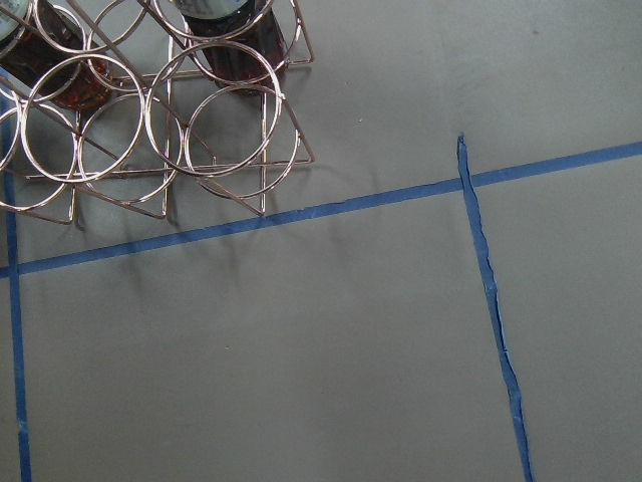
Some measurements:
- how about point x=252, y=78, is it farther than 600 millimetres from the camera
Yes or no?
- no
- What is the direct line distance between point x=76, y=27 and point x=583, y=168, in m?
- My estimate is 0.415 metres.
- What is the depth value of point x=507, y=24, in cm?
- It's 38.1 centimetres away.
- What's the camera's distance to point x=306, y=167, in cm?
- It's about 39.0 centimetres away.
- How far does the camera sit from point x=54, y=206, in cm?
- That's 42.0 centimetres.
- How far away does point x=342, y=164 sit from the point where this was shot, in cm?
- That's 38.6 centimetres.
